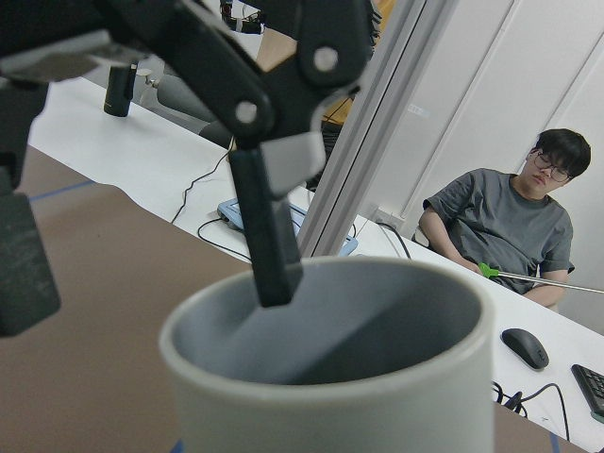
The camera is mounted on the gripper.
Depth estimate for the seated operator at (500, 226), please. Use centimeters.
164.0
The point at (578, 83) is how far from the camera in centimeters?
206.4
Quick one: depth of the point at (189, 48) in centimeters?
10.9
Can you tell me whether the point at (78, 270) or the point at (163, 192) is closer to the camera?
point at (78, 270)
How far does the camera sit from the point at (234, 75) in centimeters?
11.0
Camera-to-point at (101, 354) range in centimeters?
45.0
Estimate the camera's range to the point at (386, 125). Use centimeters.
52.3
